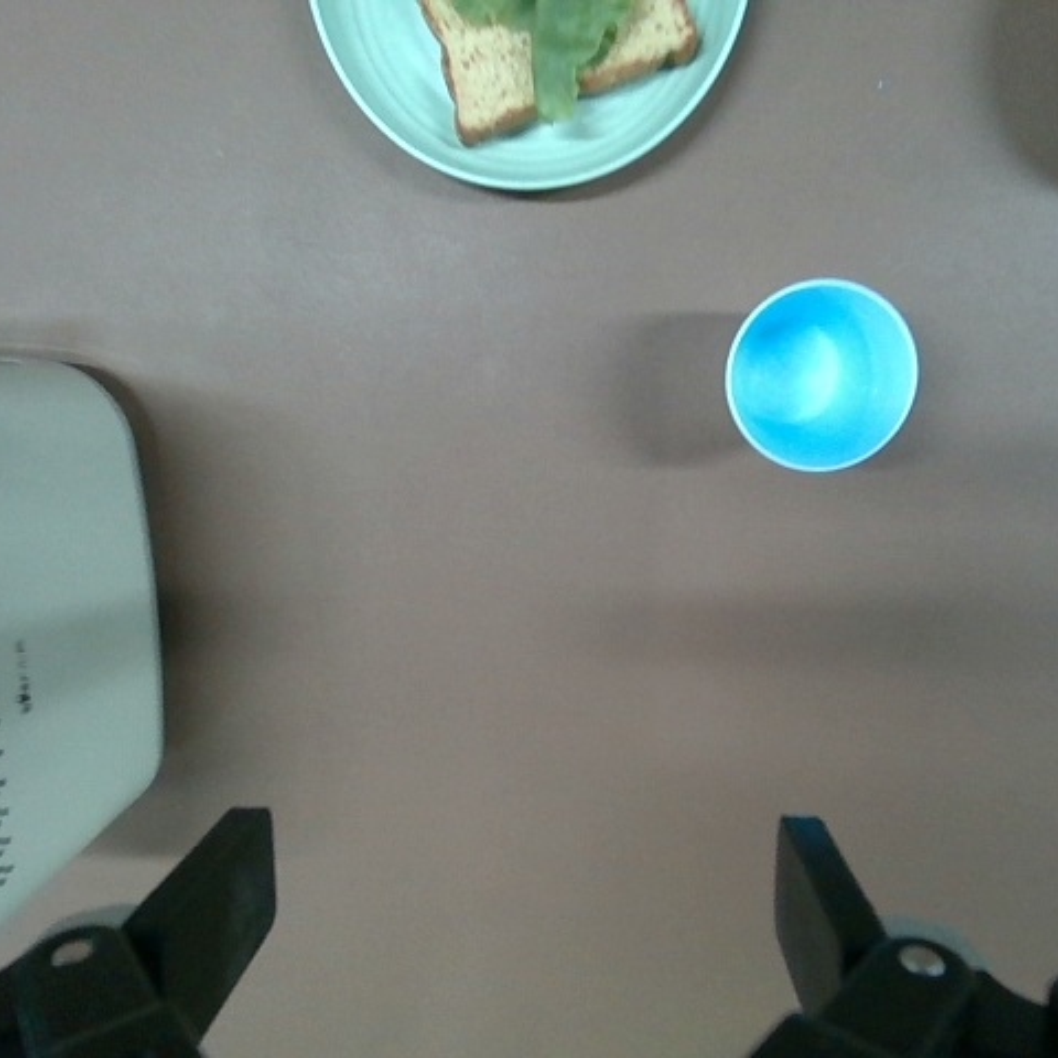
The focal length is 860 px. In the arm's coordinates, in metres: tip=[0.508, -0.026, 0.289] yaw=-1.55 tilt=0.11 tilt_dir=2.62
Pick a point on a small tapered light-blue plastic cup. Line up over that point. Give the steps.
Small tapered light-blue plastic cup: pixel (821, 373)
Going straight down, the gripper lands at: (592, 554)
Offset right in the picture ≈ 0.115 m
Offset up in the picture ≈ 0.093 m
Picture right, in the arm's axes = (cos(yaw), sin(yaw)) = (cos(-1.55), sin(-1.55)) = (0.021, -1.000)
Picture up, in the arm's axes = (-sin(yaw), cos(yaw)) = (1.000, 0.021)
Move = offset right * picture right + offset up * picture up = 0.115 * (0.021, -1.000) + 0.093 * (1.000, 0.021) = (0.095, -0.113) m
New position = tip + move = (0.508, -0.026) + (0.095, -0.113) = (0.603, -0.139) m
Distance to move = sqrt(0.095^2 + (-0.113)^2) = 0.148 m
Lined up to begin with (within 0.02 m)? 0.148 >= 0.02, so no
